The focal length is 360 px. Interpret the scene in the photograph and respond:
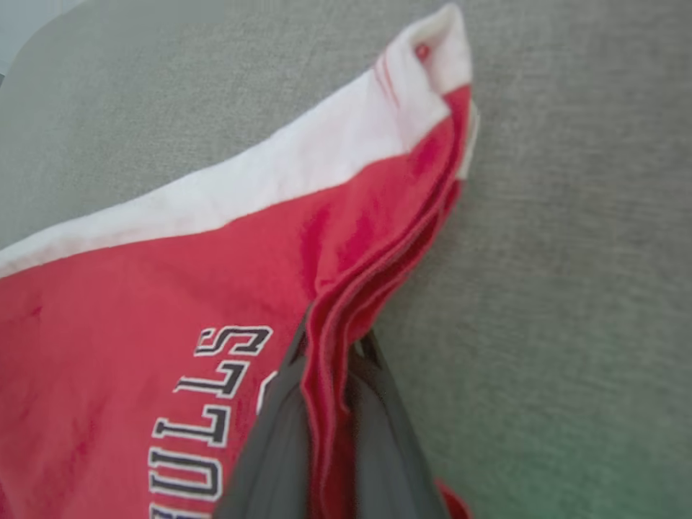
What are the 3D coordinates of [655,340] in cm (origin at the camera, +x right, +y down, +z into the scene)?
(6.9, 1.8, 7.9)

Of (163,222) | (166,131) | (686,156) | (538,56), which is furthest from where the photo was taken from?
(166,131)

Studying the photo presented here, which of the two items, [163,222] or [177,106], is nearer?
[163,222]

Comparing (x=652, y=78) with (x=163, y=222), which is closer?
(x=652, y=78)

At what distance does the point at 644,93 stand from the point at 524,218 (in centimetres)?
4.3

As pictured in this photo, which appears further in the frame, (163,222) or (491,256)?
(163,222)

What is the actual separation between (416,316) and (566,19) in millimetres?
98

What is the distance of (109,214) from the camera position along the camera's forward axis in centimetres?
17.5

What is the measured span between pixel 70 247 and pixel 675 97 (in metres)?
0.249

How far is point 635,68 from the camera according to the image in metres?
0.092

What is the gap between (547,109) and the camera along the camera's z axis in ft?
0.326

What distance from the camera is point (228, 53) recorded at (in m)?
0.172

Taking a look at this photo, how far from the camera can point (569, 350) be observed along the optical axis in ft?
0.280

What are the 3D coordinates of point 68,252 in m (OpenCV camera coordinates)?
(-0.147, -0.004, 0.182)

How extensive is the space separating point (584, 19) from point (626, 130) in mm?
38

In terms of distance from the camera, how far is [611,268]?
0.279ft

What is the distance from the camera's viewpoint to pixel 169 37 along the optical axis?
20.6 centimetres

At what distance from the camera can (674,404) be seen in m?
0.075

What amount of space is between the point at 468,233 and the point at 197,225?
106mm

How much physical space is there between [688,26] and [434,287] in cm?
9.5

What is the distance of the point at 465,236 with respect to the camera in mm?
101

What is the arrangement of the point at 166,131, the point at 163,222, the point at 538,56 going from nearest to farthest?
the point at 538,56 → the point at 163,222 → the point at 166,131

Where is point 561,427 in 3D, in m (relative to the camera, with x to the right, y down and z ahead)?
(0.050, 0.039, 0.083)
